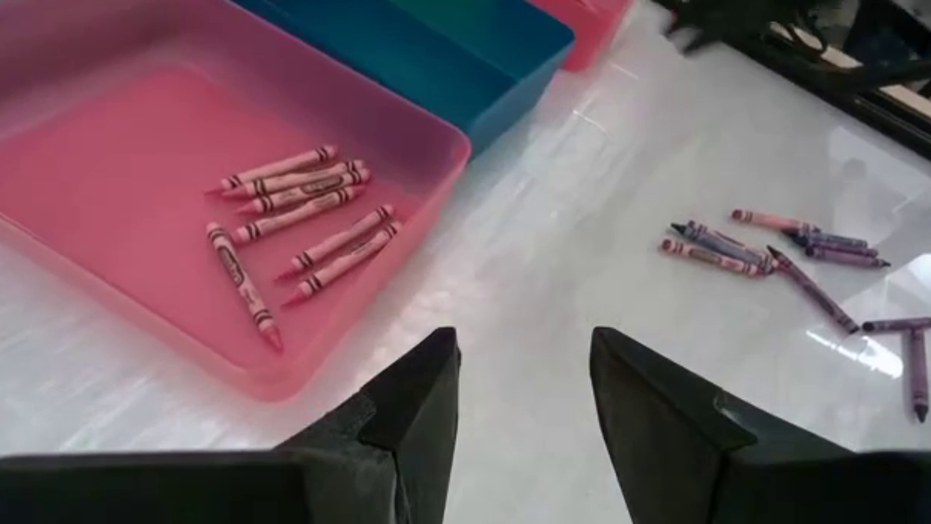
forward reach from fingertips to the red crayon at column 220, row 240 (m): 0.174
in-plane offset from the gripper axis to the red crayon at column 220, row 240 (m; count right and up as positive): [-0.159, -0.028]
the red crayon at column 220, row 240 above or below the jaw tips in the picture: above
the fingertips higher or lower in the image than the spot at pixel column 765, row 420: higher
